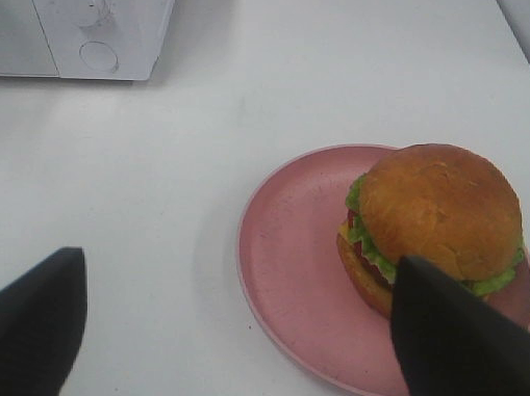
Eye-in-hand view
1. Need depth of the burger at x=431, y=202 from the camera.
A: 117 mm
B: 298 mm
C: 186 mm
B
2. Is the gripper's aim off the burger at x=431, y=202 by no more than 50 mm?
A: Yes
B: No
B
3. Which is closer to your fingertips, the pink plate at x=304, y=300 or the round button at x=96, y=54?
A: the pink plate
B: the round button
A
